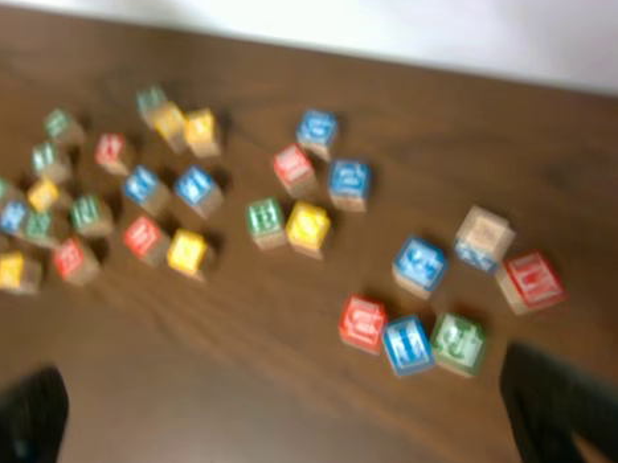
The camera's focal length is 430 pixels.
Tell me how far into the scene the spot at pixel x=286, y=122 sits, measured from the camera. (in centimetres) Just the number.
45.9
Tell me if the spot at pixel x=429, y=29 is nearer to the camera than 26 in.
yes
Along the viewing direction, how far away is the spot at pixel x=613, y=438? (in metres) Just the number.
0.068
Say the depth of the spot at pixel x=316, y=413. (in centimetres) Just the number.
35.4
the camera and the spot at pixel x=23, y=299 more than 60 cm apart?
no
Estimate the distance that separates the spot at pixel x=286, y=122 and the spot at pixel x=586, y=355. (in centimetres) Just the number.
33.5
